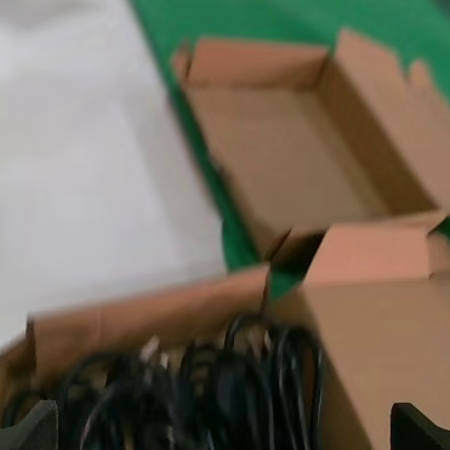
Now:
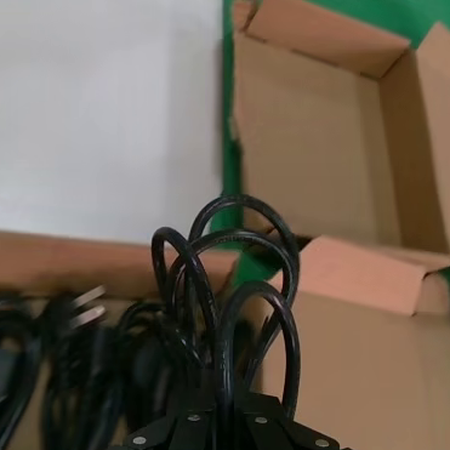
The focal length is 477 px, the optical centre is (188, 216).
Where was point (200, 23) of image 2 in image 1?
[145, 85]
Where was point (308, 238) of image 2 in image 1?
[321, 233]
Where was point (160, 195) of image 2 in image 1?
[170, 242]
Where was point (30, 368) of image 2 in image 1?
[115, 442]
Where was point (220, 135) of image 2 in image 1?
[201, 173]
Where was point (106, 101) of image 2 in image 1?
[88, 174]
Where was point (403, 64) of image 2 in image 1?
[329, 69]
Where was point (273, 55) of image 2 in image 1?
[218, 93]
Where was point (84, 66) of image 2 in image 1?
[57, 149]
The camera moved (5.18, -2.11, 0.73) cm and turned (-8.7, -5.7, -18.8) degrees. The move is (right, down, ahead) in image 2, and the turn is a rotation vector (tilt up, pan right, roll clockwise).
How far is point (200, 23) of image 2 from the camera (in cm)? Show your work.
Same point in image 1: (145, 85)
Lens distortion: small
With the camera's turn undone = (145, 85) rotated by (8.7, 5.7, 18.8) degrees = (250, 5)
Shift in x = 250 - 200 = 50 px
Pixels from centre = 250 - 188 = 62 px
Depth = (focal length * move right - pixels from centre * move ahead) / shift = (477 * 5.18 - 62 * 0.73) / 50 = (2470.86 - 45.26) / 50 = 2425.6 / 50 = 48.5 cm
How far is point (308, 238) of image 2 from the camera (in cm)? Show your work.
Same point in image 1: (321, 233)
Lens distortion: small
With the camera's turn undone = (321, 233) rotated by (8.7, 5.7, 18.8) degrees = (372, 212)
Shift in x = 372 - 308 = 64 px
Pixels from centre = 372 - 188 = 184 px
Depth = (focal length * move right - pixels from centre * move ahead) / shift = (477 * 5.18 - 184 * 0.73) / 64 = (2470.86 - 134.32) / 64 = 2336.54 / 64 = 36.5 cm
